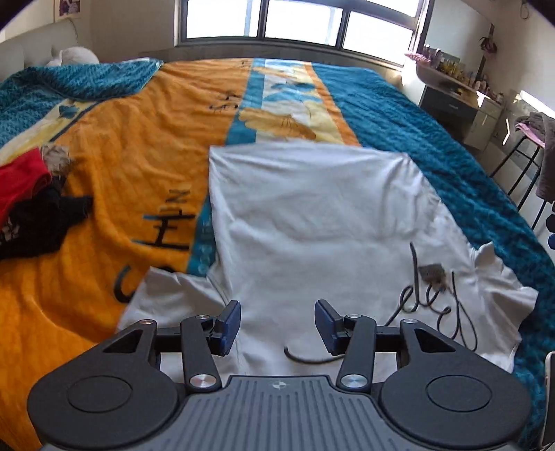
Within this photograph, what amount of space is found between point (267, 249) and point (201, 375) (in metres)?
0.26

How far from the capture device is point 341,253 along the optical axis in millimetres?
328

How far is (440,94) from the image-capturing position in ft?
4.50

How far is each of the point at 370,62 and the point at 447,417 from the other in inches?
87.05

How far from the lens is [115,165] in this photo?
1.424ft

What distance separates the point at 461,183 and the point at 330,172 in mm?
361

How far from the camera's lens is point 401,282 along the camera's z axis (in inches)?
12.07

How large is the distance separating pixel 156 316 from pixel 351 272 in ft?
0.77

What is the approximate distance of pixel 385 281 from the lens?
1.000ft

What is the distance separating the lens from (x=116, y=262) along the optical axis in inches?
11.10

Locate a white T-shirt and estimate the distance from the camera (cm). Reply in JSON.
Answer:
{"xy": [312, 215], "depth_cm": 36.7}

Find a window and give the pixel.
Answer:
(295,21)

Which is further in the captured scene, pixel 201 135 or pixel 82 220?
pixel 201 135

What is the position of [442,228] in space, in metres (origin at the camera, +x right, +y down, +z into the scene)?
(0.277, -0.027, 0.380)

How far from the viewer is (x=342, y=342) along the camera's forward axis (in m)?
0.09

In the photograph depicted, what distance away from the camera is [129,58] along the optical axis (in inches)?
55.51

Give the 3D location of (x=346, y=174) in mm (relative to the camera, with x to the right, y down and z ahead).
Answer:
(117, -124, 439)

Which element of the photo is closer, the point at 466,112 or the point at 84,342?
the point at 84,342

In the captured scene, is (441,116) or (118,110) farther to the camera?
(441,116)

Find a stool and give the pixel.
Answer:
[521,150]
